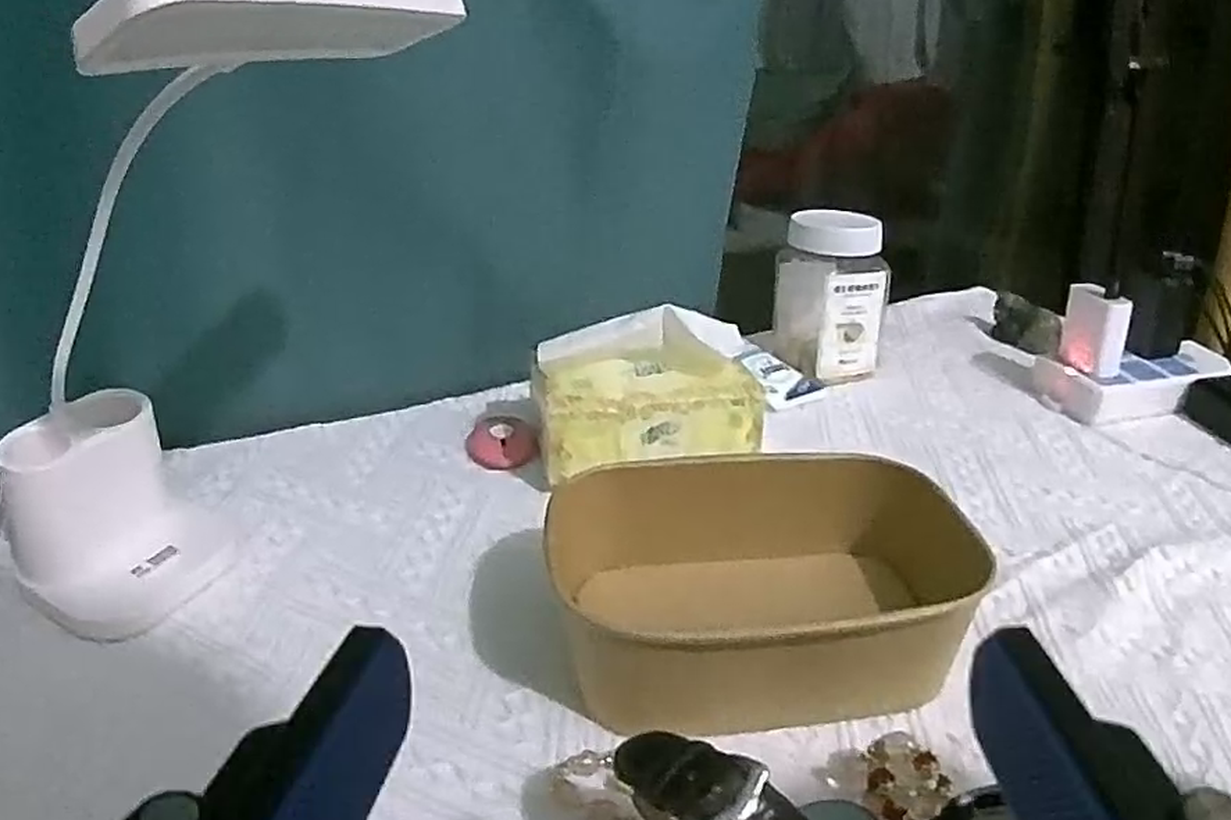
If every pixel's x is replaced by image width minus x, does the jar then sit to the right or left of the white desk lamp?
left
If the picture were flipped upside down, would the jar be above the white desk lamp?
no
In this frame rotated by 180 degrees, is the white desk lamp to the left or right of the yellow tissue pack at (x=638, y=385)?
right
Which side of the jar do I nudge, right or left, so it ends up farther from the middle of the image?
left
Towing the jar and the white desk lamp away from the lens together, is the jar the trailing one?
no
If fog creeps into the image from the bottom edge, which of the yellow tissue pack or the white desk lamp is swallowed first?
the white desk lamp
